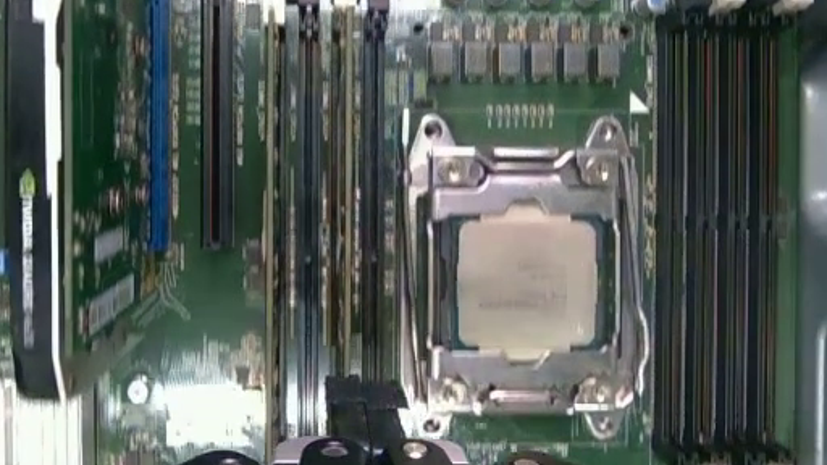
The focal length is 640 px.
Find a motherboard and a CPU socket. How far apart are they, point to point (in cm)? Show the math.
Motherboard: at (393, 83), depth ~ 20.3 cm
CPU socket: at (525, 322), depth ~ 19.7 cm
Difference across the image ~ 8.5 cm
Depth difference = 20.3 - 19.7 = 0.6 cm
Total distance = sqrt(difference across the image**2 + depth difference**2) = sqrt(8.5**2 + 0.6**2) = 8.5 cm
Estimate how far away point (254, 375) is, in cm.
20.4
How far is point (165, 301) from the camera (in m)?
0.204
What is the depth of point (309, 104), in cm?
20.1
